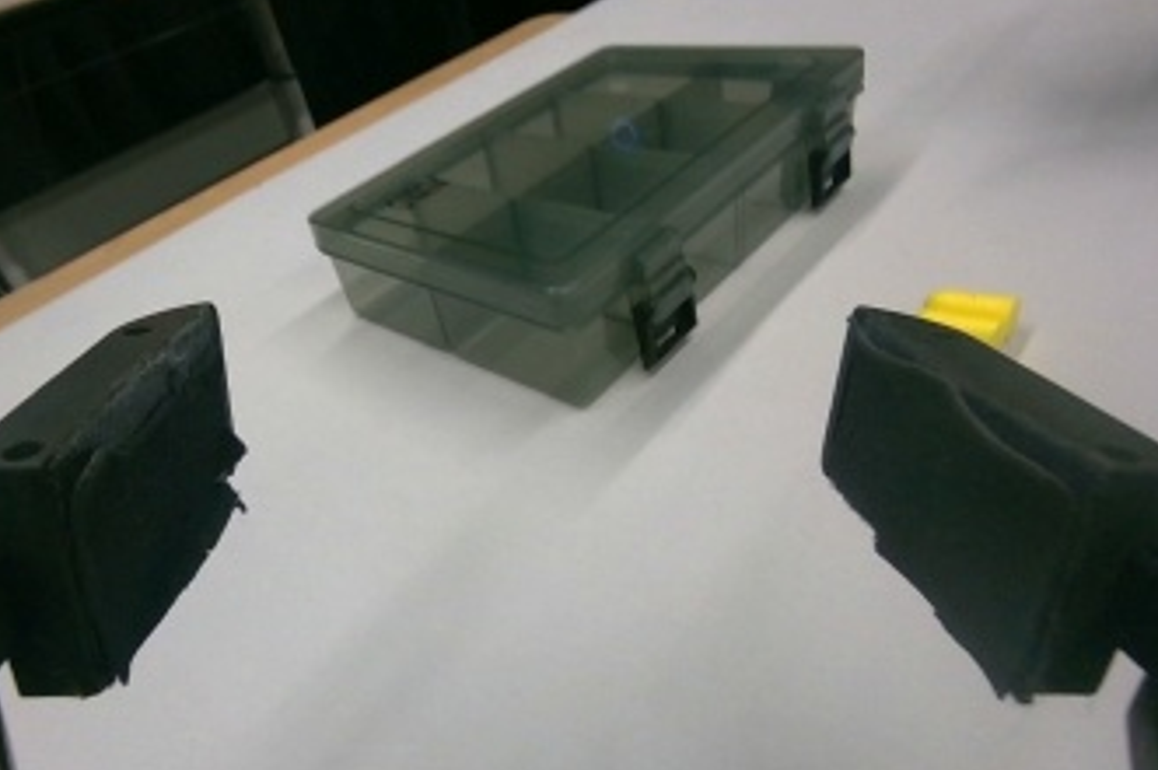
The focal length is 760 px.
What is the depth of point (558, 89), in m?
0.369
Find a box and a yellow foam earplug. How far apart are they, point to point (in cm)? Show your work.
Box: pixel (533, 246), depth ≈ 25.6 cm
Yellow foam earplug: pixel (981, 313), depth ≈ 22.1 cm
Gap across the image ≈ 13.2 cm
Depth gap = 25.6 - 22.1 = 3.5 cm
Total distance = √(gap across the image² + depth gap²) = √(13.2² + 3.5²) = 13.7 cm
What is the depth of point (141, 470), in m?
0.078
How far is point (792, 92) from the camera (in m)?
0.292
